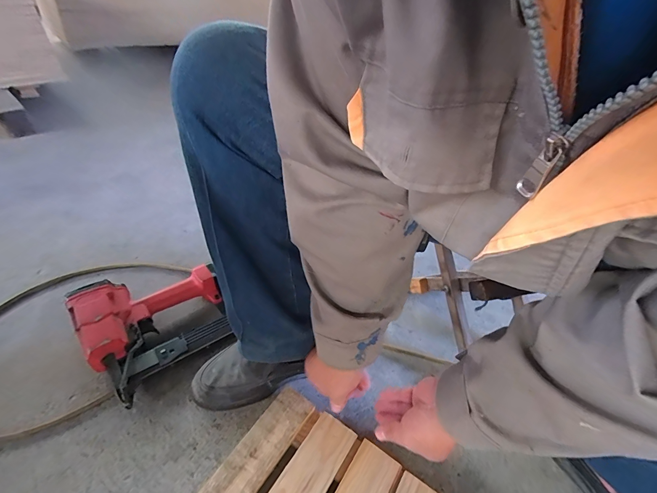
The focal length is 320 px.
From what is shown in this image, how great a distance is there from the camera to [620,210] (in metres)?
0.125

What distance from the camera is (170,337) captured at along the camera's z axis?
0.571 metres

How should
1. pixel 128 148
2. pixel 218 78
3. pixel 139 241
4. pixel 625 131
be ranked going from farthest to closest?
pixel 128 148 → pixel 139 241 → pixel 218 78 → pixel 625 131

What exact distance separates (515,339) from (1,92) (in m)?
1.717

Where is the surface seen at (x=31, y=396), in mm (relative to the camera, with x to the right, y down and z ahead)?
(-472, 239, 504)

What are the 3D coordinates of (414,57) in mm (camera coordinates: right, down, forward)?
(42, -93, 156)

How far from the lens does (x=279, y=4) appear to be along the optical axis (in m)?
0.247

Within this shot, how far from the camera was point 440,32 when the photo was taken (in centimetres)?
14.6

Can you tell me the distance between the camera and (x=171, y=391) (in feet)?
1.722

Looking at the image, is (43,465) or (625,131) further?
(43,465)

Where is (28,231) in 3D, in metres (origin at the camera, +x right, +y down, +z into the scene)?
(-0.724, -0.036, 0.765)

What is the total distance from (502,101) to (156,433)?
595 millimetres

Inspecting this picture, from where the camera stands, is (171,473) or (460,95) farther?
(171,473)

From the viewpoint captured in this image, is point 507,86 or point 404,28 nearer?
point 404,28

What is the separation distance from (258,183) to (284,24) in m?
0.158

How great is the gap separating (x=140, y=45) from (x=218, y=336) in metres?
2.253

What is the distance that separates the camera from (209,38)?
0.315m

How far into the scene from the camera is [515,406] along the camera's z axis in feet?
0.919

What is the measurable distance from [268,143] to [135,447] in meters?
0.477

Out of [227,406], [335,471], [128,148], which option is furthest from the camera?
[128,148]

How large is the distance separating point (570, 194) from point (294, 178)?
23.3cm

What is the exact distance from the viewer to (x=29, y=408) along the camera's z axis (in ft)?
1.605

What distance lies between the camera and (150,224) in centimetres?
85.3
